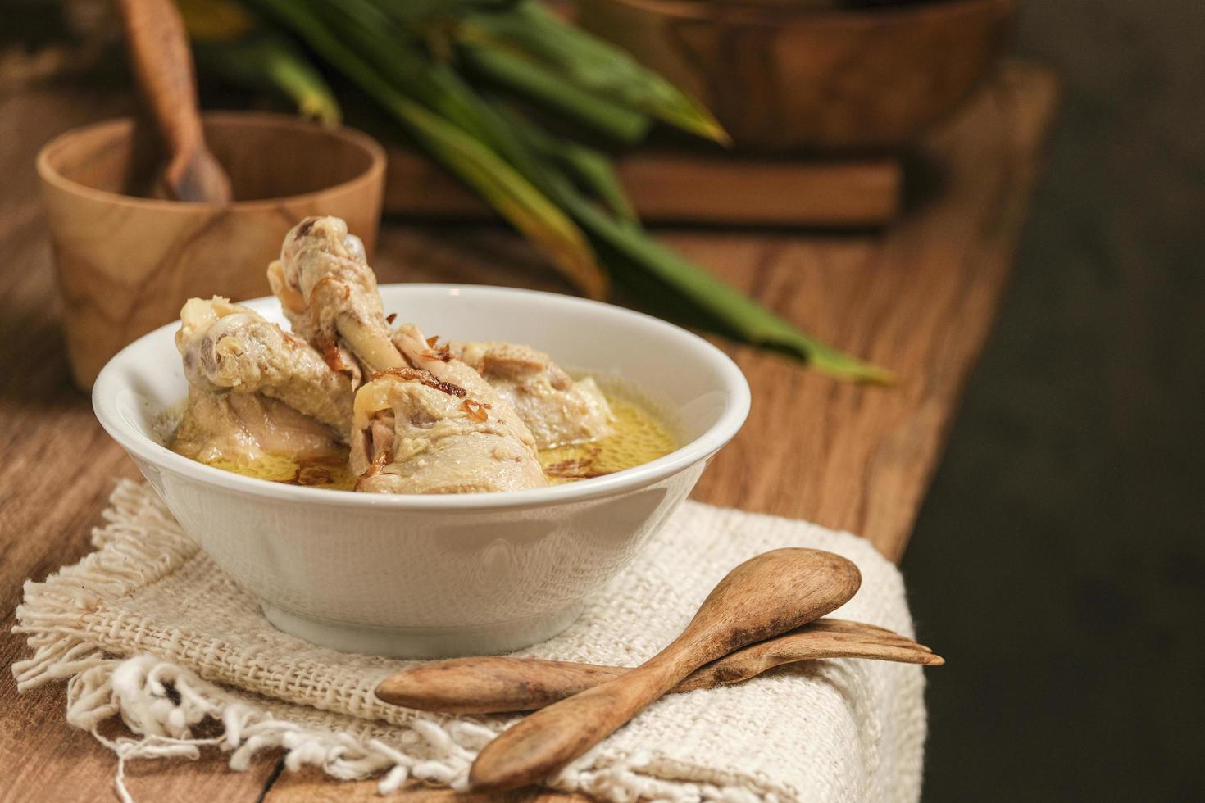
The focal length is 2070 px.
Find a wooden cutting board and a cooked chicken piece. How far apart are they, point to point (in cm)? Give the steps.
Wooden cutting board: at (692, 192), depth ≈ 93.2 cm
Cooked chicken piece: at (399, 379), depth ≈ 52.6 cm
Gap in the image plane ≈ 12.8 cm
Depth gap = 93.2 - 52.6 = 40.6 cm
Straight-line distance = sqrt(gap in the image plane^2 + depth gap^2) = sqrt(12.8^2 + 40.6^2) = 42.6 cm
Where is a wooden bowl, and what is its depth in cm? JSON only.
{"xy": [189, 238], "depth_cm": 67.7}
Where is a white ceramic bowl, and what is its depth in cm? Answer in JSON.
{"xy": [440, 535], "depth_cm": 48.4}
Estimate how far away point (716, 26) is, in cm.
87.5
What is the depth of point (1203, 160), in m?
1.166
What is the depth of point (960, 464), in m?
1.188
